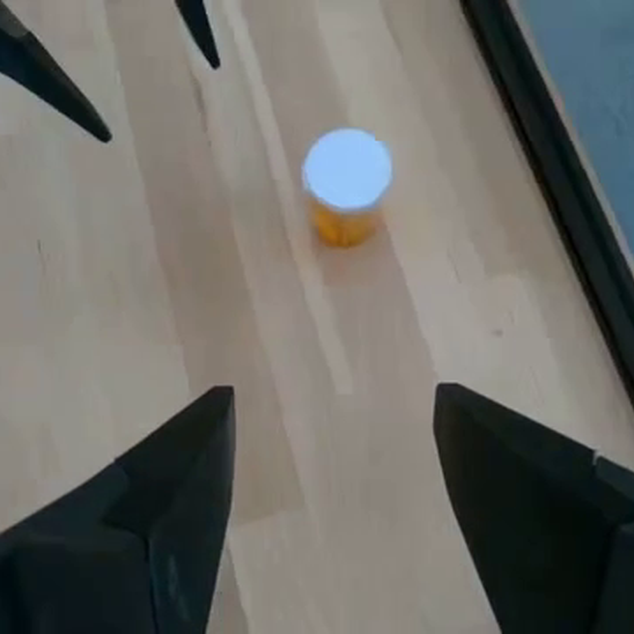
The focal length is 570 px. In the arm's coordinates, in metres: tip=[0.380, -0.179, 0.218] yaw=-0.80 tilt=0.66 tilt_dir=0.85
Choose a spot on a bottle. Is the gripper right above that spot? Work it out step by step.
Bottle: pixel (346, 185)
Where the gripper would land: (334, 466)
Offset right in the picture ≈ 0.008 m
Offset up in the picture ≈ 0.136 m
Picture right, in the arm's axes = (cos(yaw), sin(yaw)) = (cos(-0.80), sin(-0.80)) = (0.697, -0.717)
Picture up, in the arm's axes = (-sin(yaw), cos(yaw)) = (0.717, 0.697)
Move = offset right × picture right + offset up × picture up = 0.008 × (0.697, -0.717) + 0.136 × (0.717, 0.697) = (0.103, 0.089) m
New position = tip + move = (0.380, -0.179) + (0.103, 0.089) = (0.483, -0.090) m
Distance to move = √(0.103² + 0.089²) = 0.136 m
Lined up (within 0.02 m)? 0.136 ≥ 0.02, so no
